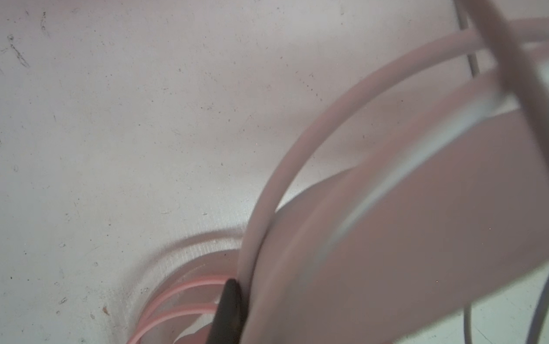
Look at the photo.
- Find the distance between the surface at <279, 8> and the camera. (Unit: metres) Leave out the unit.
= 0.19
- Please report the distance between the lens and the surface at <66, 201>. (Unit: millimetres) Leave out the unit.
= 215
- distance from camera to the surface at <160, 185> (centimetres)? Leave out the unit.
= 22
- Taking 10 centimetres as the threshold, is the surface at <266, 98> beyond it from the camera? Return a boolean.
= True
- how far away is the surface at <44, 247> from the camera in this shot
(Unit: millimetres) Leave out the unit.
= 224
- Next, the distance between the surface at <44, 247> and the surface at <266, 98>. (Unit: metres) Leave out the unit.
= 0.21
